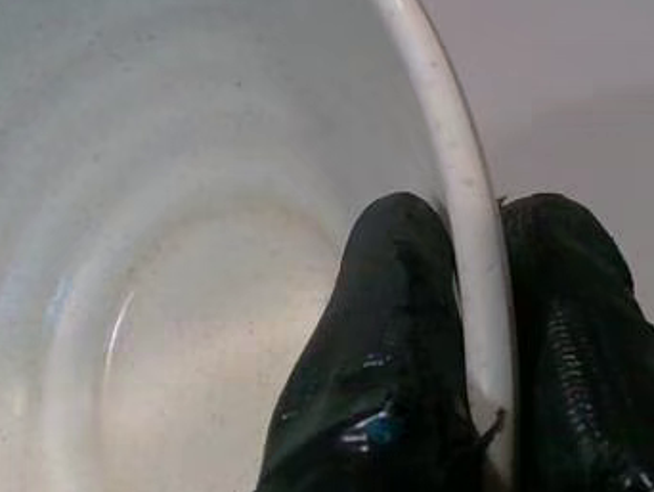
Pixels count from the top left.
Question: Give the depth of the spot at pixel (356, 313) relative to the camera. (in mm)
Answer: The spot at pixel (356, 313) sits about 70 mm away.

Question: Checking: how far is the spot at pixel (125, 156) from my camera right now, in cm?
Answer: 16.1 cm, roughly.

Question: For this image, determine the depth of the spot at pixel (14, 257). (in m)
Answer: Depth: 0.170 m.

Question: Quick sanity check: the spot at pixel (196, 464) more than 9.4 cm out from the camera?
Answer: yes

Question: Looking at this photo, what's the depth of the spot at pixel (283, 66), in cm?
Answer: 13.0 cm or so.

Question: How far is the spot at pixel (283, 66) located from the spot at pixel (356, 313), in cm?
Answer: 7.1 cm or so.

